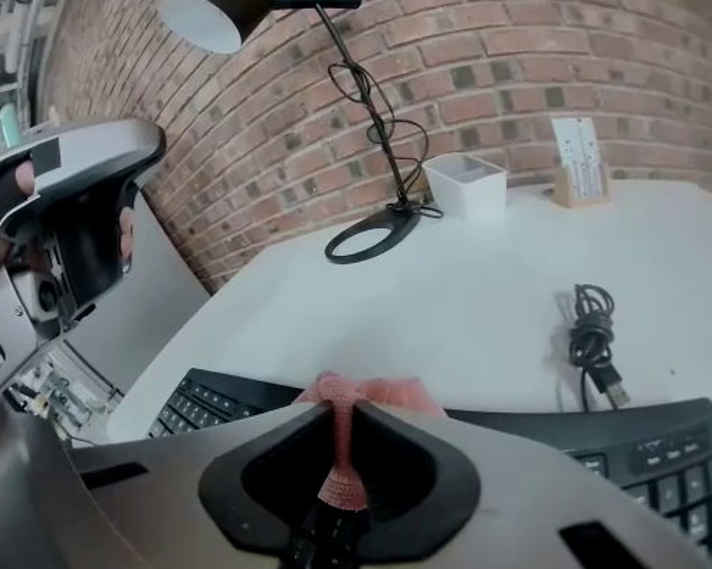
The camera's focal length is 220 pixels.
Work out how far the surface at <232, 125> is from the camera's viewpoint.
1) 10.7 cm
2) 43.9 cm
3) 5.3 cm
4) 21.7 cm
2
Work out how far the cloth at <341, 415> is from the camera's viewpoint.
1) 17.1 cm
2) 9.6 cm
2
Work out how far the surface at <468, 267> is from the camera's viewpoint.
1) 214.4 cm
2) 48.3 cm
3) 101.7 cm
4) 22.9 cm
4
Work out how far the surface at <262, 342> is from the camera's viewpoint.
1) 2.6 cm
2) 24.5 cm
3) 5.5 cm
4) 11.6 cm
2
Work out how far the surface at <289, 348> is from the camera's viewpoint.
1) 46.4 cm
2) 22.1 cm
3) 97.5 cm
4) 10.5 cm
2
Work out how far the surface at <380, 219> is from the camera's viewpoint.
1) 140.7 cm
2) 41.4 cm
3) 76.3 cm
2
